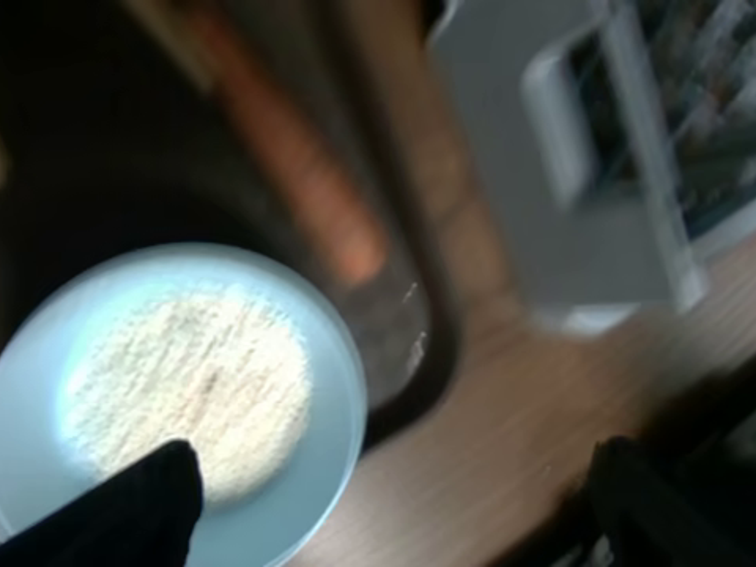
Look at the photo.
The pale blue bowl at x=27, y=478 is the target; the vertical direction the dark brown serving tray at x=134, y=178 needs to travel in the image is down.
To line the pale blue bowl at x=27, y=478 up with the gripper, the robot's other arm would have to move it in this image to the right.
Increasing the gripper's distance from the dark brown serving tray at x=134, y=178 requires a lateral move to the right.
